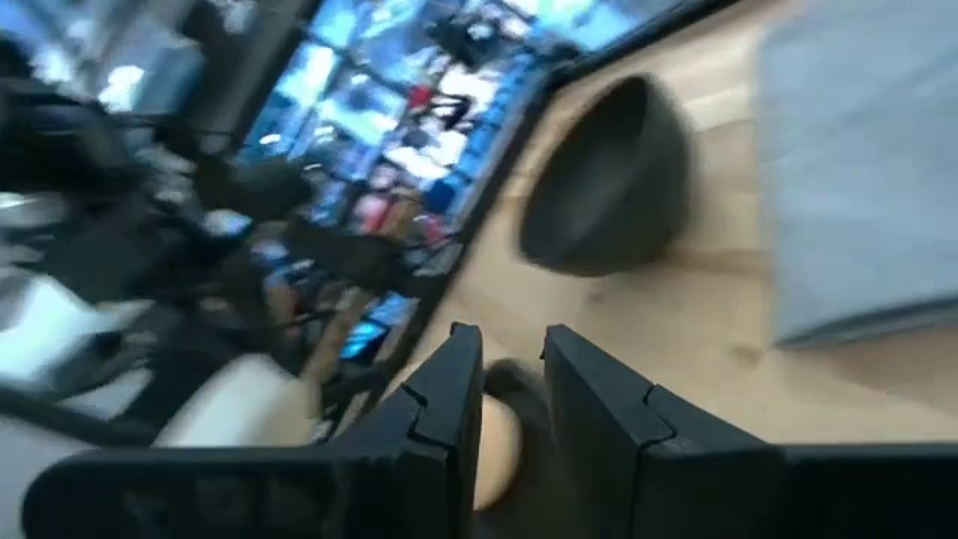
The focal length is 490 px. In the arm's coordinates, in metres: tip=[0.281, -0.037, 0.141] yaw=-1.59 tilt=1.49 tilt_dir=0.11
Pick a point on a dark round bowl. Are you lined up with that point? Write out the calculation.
Dark round bowl: at (606, 207)
Spot straight below the gripper: below the image
Gap right in the image ≈ 0.003 m
Gap up in the image ≈ 0.167 m
Image right, in the arm's axes = (cos(yaw), sin(yaw)) = (cos(-1.59), sin(-1.59)) = (-0.019, -1.000)
Image up, in the arm's axes = (-sin(yaw), cos(yaw)) = (1.000, -0.019)
Move = gap right × image right + gap up × image up = 0.003 × (-0.019, -1.000) + 0.167 × (1.000, -0.019) = (0.167, -0.006) m
Target = tip + move = (0.281, -0.037) + (0.167, -0.006) = (0.448, -0.043) m
Length of the move = √(0.167² + (-0.006)²) = 0.167 m
Lined up (within 0.02 m)? 0.167 ≥ 0.02, so no
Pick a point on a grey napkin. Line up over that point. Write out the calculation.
Grey napkin: at (856, 60)
Spot straight below the gripper: below the image
Gap right in the image ≈ 0.132 m
Gap up in the image ≈ 0.188 m
Image right, in the arm's axes = (cos(yaw), sin(yaw)) = (cos(-1.59), sin(-1.59)) = (-0.019, -1.000)
Image up, in the arm's axes = (-sin(yaw), cos(yaw)) = (1.000, -0.019)
Move = gap right × image right + gap up × image up = 0.132 × (-0.019, -1.000) + 0.188 × (1.000, -0.019) = (0.185, -0.136) m
Target = tip + move = (0.281, -0.037) + (0.185, -0.136) = (0.466, -0.173) m
Length of the move = √(0.185² + (-0.136)²) = 0.230 m
Lined up to begin with (within 0.02 m)? 0.230 ≥ 0.02, so no
